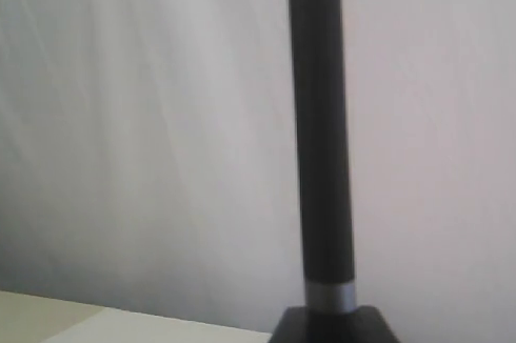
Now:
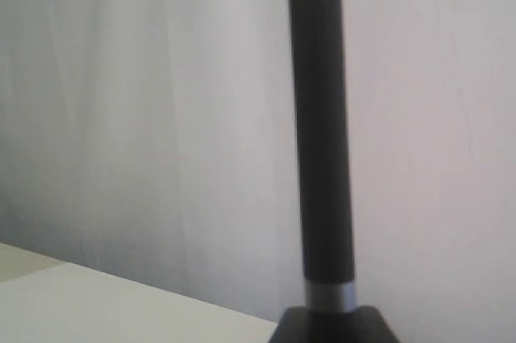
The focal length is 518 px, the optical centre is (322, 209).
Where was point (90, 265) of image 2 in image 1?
[128, 307]
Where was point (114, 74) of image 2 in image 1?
[114, 131]
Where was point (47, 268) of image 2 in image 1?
[88, 317]
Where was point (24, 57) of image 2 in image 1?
[37, 129]
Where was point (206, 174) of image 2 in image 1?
[210, 209]
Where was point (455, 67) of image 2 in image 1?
[406, 78]
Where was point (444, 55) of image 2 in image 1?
[394, 68]
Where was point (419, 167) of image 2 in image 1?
[394, 175]
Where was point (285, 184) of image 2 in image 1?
[280, 208]
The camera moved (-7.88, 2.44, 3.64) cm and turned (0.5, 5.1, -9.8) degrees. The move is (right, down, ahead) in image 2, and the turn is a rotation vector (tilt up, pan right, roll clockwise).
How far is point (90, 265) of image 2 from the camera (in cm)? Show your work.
In image 1: (128, 307)
Lens distortion: small
Corrected for the turn = (128, 307) rotated by (-0.5, -5.1, 9.8) degrees = (58, 276)
Shift in x = 58 - 90 = -32 px
Pixels from centre = 58 - 322 = -264 px
Depth = (focal length * move right - pixels from centre * move ahead) / shift = (518 * (-7.88) - (-264) * 3.64) / (-32) = (-4081.84 - (-960.96)) / (-32) = -3120.88 / (-32) = 97.5 cm
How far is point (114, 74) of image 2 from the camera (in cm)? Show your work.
In image 1: (114, 131)
Lens distortion: small
Corrected for the turn = (114, 131) rotated by (-0.5, -5.1, 9.8) degrees = (76, 93)
Shift in x = 76 - 114 = -38 px
Pixels from centre = 76 - 322 = -246 px
Depth = (focal length * move right - pixels from centre * move ahead) / shift = (518 * (-7.88) - (-246) * 3.64) / (-38) = (-4081.84 - (-895.44)) / (-38) = -3186.4 / (-38) = 83.9 cm
